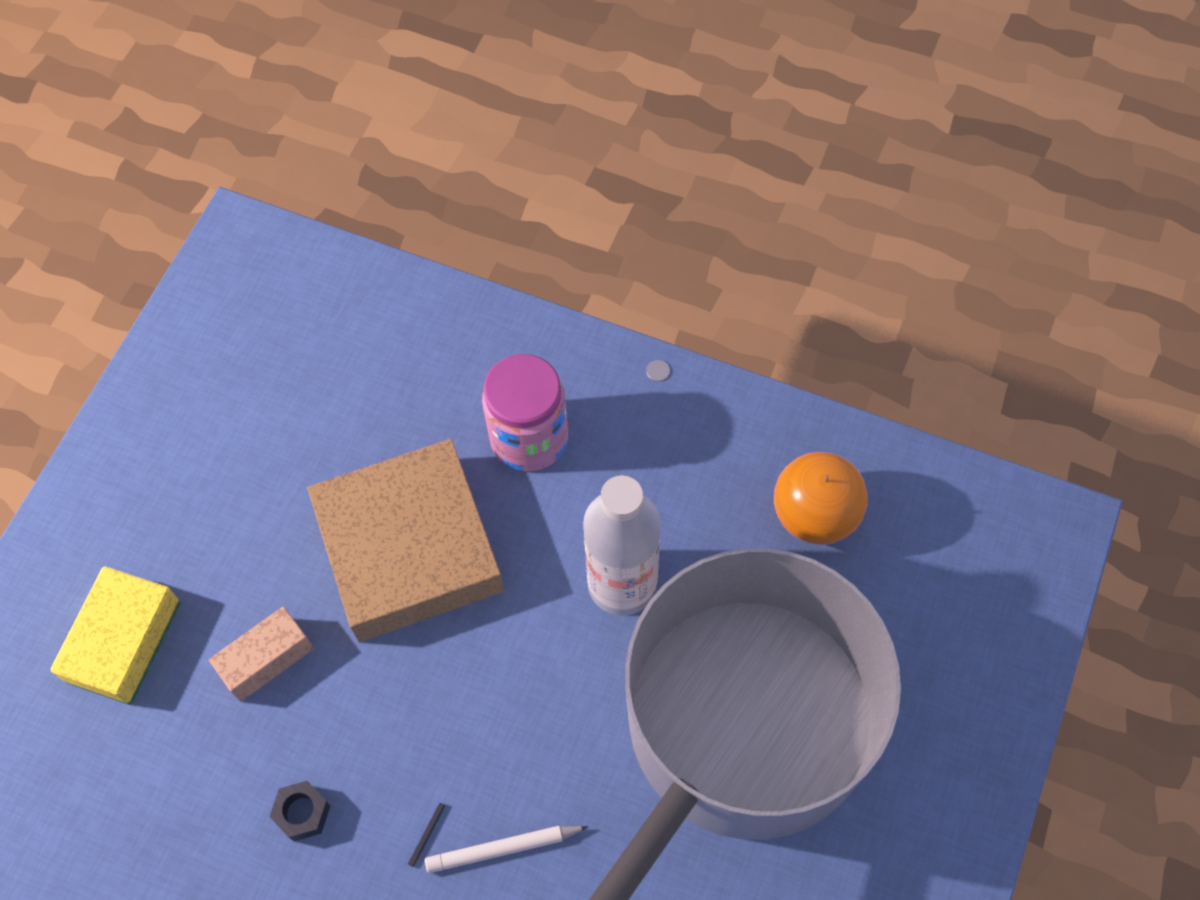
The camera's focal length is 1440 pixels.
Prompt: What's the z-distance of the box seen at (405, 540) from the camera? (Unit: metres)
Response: 1.172

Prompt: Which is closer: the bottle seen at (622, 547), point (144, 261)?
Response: bottle seen at (622, 547)

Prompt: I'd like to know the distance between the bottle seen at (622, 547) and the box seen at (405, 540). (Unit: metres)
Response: 0.209

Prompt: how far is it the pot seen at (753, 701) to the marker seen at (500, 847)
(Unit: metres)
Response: 0.230

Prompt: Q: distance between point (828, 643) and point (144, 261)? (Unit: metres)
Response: 1.367

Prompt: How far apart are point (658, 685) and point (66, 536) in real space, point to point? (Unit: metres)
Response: 0.520

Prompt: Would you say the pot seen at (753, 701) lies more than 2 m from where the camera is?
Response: no

